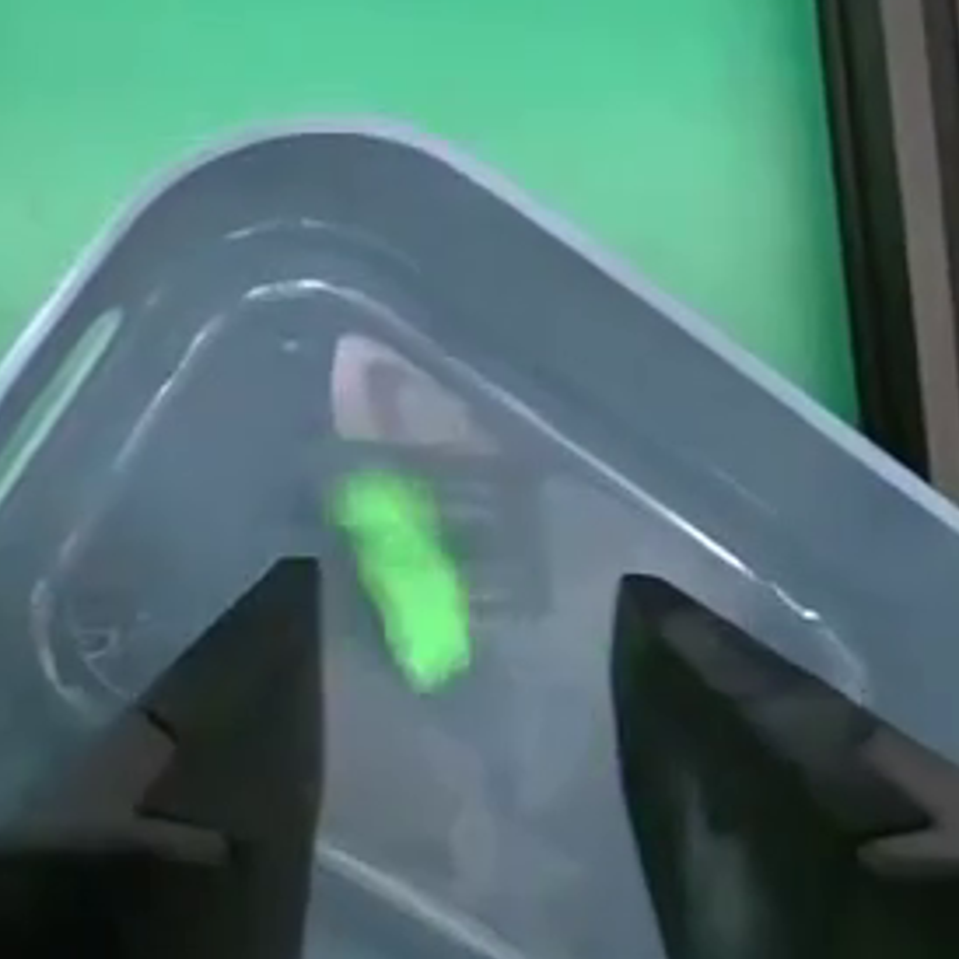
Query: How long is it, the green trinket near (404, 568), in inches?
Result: Estimated 1.5 in.
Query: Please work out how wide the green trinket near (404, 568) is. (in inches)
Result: Probably around 0.6 in.
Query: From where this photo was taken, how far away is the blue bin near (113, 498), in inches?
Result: Depth: 6.6 in.
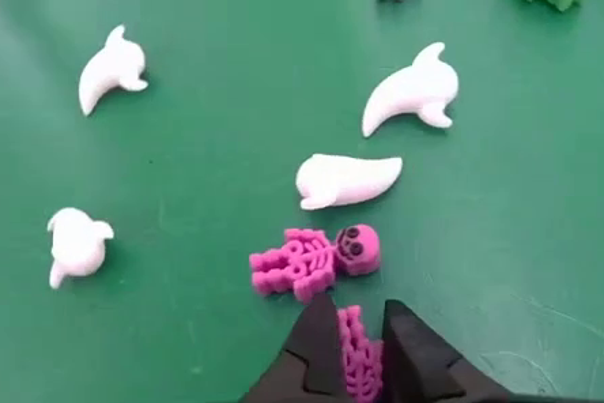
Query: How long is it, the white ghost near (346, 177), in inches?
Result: Estimated 1.0 in.
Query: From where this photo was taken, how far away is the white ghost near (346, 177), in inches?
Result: Depth: 4.6 in.
